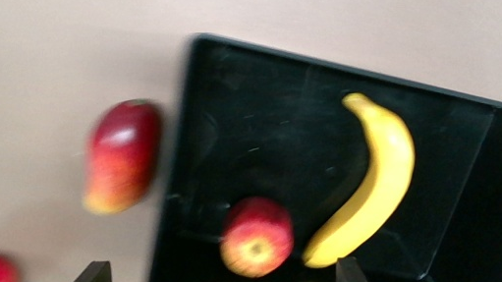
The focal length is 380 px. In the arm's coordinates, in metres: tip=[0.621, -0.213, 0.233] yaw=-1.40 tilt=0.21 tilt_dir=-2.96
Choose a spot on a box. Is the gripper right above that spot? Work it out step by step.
Box: at (257, 130)
Going straight down, the gripper lands at: (239, 116)
Error right in the image ≈ 0.018 m
Error up in the image ≈ -0.015 m
Image right, in the arm's axes = (cos(yaw), sin(yaw)) = (cos(-1.40), sin(-1.40)) = (0.170, -0.985)
Image up, in the arm's axes = (-sin(yaw), cos(yaw)) = (0.985, 0.170)
Move = error right × image right + error up × image up = 0.018 × (0.170, -0.985) + (-0.015) × (0.985, 0.170) = (-0.012, -0.020) m
Goal = tip + move = (0.621, -0.213) + (-0.012, -0.020) = (0.609, -0.233) m
Distance to move = √((-0.012)² + (-0.020)²) = 0.023 m
Lined up (within 0.02 m)? 0.023 ≥ 0.02, so no
